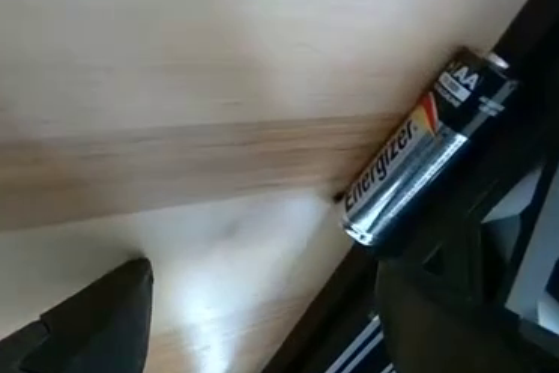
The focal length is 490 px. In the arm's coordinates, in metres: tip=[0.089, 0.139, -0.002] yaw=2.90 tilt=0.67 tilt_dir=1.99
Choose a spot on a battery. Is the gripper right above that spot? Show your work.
Battery: at (462, 101)
Going straight down, the gripper lands at: (239, 242)
Gap right in the picture ≈ 0.048 m
Gap up in the picture ≈ 0.030 m
Picture right, in the arm's axes = (cos(yaw), sin(yaw)) = (cos(2.90), sin(2.90)) = (-0.971, 0.239)
Picture up, in the arm's axes = (-sin(yaw), cos(yaw)) = (-0.239, -0.971)
Move = gap right * picture right + gap up * picture up = 0.048 * (-0.971, 0.239) + 0.030 * (-0.239, -0.971) = (-0.054, -0.018) m
Target = tip + move = (0.089, 0.139) + (-0.054, -0.018) = (0.035, 0.121) m
Distance to move = sqrt((-0.054)^2 + (-0.018)^2) = 0.057 m
Lined up (within 0.02 m)? 0.057 >= 0.02, so no
